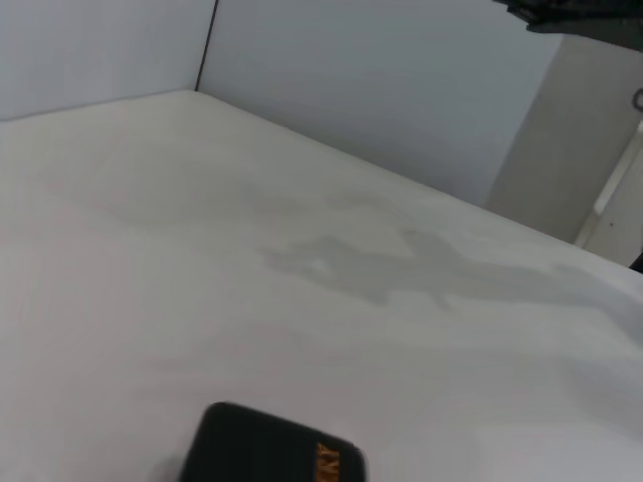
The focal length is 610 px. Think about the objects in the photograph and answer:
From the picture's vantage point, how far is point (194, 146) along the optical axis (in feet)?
1.844

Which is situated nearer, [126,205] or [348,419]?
[348,419]

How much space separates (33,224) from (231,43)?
1.361 feet

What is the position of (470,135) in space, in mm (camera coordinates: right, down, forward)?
(180, -126, 710)

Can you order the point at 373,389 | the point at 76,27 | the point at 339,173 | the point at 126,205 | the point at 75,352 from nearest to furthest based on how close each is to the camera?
the point at 75,352, the point at 373,389, the point at 126,205, the point at 76,27, the point at 339,173

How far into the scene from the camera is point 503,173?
2.369 ft

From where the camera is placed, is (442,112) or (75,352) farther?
(442,112)

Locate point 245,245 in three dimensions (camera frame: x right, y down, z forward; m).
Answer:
(-0.048, 0.001, 0.419)

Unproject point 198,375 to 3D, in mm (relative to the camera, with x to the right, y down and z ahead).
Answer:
(-54, 61, 286)

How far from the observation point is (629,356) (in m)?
0.454

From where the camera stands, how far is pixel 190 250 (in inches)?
15.29

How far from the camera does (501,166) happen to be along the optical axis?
2.358 feet

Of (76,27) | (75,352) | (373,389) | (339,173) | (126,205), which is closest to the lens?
(75,352)

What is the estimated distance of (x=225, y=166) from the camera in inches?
21.37

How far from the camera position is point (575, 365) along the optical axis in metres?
0.418

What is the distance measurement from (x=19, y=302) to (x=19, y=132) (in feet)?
0.698

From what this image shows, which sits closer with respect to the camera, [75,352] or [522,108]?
[75,352]

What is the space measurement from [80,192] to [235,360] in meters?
0.180

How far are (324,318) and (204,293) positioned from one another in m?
0.073

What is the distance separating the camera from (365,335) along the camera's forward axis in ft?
1.197

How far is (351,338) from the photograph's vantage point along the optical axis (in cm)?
35.7

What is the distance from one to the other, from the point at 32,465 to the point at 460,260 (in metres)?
0.385

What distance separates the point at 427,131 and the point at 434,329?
371 millimetres
